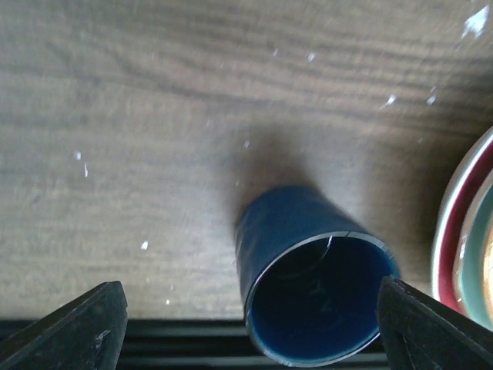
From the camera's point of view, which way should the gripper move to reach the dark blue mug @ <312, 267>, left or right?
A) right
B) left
A
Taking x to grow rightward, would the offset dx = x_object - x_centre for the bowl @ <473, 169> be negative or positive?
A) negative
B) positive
B
